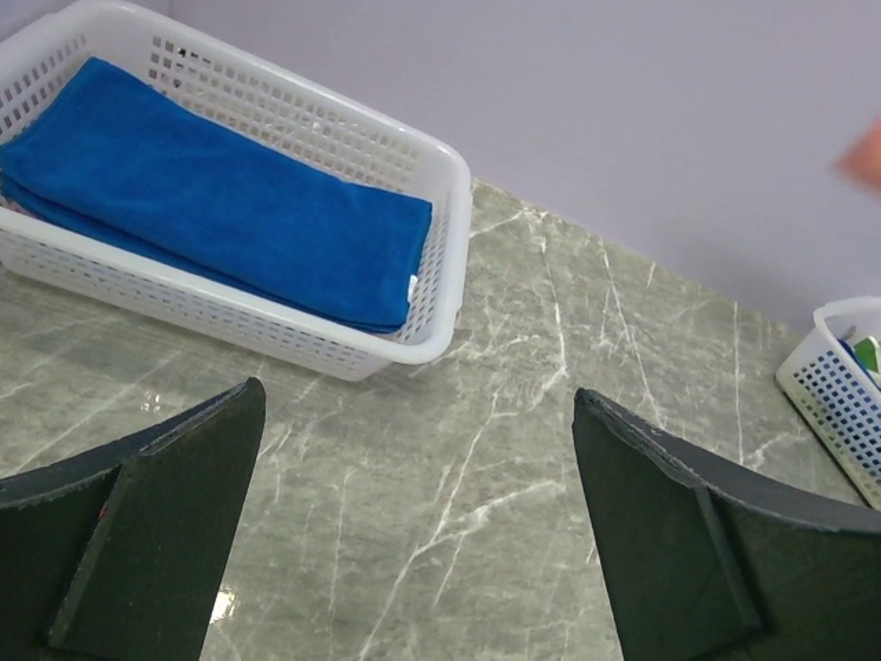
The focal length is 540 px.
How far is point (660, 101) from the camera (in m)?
0.605
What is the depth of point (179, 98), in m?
0.477
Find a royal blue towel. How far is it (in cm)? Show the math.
Pixel: (117, 165)
Opposite edges: (34, 123), (408, 286)
Apparent size = √((408 - 34)² + (286 - 123)²) = 408 px
True size ≈ 29.3 cm
Depth = focal length · true size / apparent size = 540 · 29.3 / 408 = 38.8 cm
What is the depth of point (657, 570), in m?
0.092
